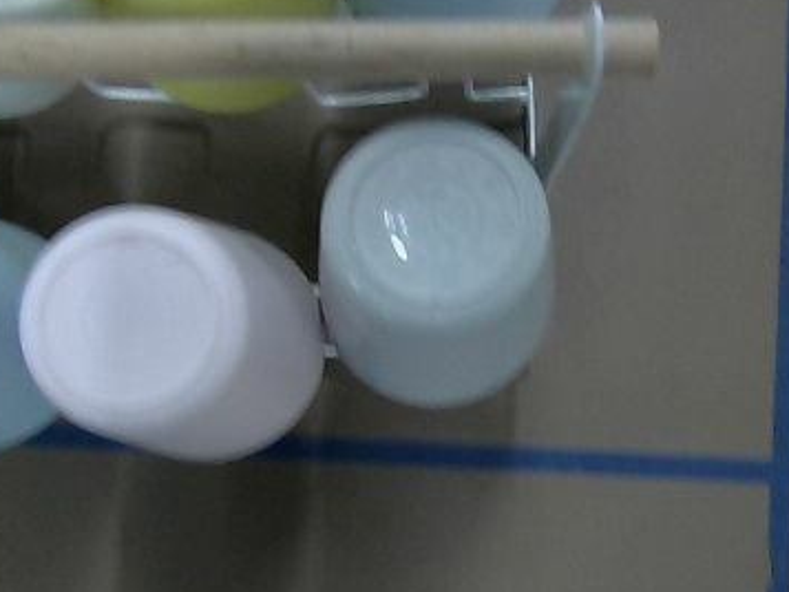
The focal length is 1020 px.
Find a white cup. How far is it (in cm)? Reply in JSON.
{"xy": [169, 323], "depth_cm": 24.8}
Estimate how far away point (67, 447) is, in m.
0.403
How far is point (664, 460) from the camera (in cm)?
40.5
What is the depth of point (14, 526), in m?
0.401
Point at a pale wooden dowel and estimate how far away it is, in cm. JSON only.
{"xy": [85, 47], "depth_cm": 23.7}
